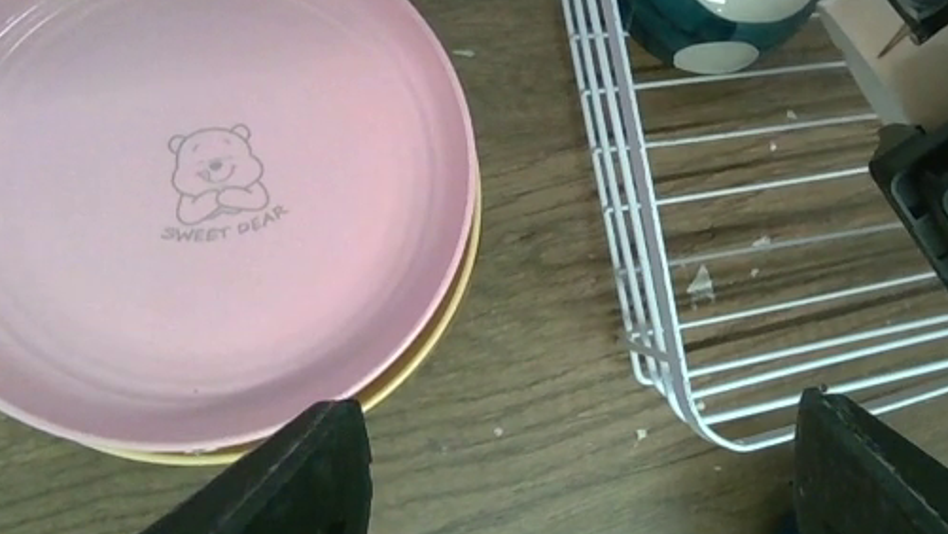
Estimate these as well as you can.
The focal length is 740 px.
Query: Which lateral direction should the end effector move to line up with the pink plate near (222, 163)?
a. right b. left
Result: b
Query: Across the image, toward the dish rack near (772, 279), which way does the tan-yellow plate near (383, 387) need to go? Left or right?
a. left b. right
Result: b
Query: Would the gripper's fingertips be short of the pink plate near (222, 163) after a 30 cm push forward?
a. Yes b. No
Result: b
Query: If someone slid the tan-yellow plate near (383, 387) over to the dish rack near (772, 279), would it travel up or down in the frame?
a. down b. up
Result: b
